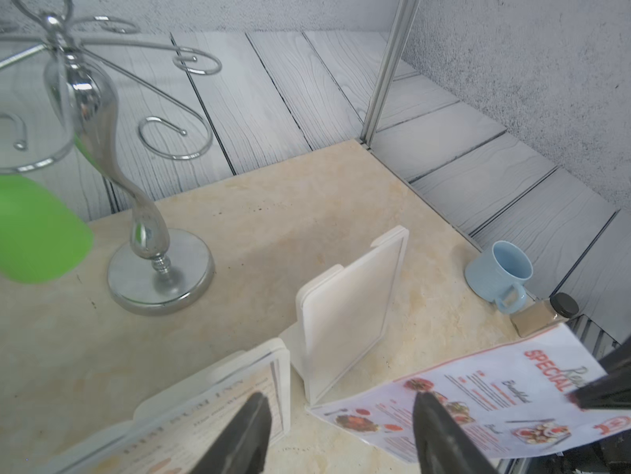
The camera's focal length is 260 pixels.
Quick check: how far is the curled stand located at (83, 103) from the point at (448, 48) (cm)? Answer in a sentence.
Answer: The curled stand located at (83, 103) and the point at (448, 48) are 67.7 centimetres apart.
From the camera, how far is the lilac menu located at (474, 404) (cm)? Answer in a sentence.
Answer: Measured from the camera, the lilac menu located at (474, 404) is 16.0 centimetres away.
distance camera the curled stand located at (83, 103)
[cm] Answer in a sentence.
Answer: Along the camera's viewing axis, the curled stand located at (83, 103) is 24.8 centimetres out.
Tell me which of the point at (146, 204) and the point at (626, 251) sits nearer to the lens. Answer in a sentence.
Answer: Out of the point at (146, 204) and the point at (626, 251), closest to the camera is the point at (146, 204).
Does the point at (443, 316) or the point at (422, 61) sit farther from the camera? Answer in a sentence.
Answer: Between the point at (443, 316) and the point at (422, 61), the object deeper in the scene is the point at (422, 61).
